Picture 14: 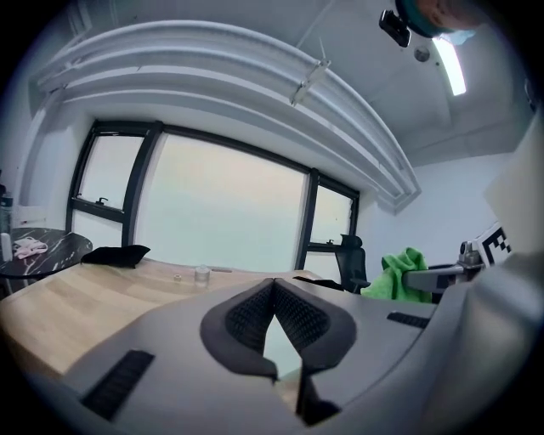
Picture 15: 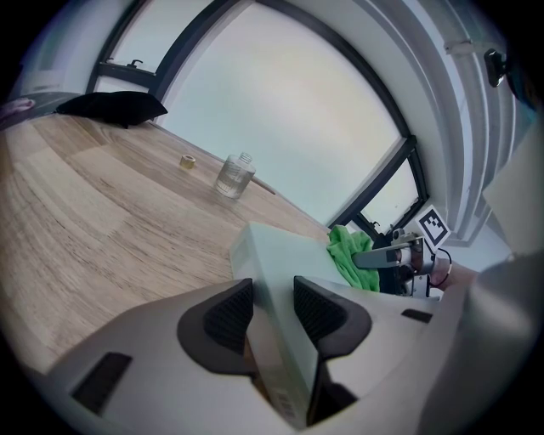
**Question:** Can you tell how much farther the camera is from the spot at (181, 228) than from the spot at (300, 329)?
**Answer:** about 2.5 in

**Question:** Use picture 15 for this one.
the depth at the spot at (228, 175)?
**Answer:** about 9.6 in

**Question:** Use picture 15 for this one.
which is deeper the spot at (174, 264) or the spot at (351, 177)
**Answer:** the spot at (351, 177)

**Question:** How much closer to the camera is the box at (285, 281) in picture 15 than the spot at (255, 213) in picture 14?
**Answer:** 42.2 in

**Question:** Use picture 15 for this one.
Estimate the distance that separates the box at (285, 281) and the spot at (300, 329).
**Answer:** about 1.7 in

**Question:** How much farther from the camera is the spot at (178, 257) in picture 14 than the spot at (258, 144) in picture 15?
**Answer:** 8.7 in

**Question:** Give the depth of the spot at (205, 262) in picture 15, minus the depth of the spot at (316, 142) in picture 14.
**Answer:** -35.4 in

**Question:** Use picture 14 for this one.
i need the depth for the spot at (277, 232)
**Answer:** about 49.4 in

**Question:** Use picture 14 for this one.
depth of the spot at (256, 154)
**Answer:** about 44.8 in

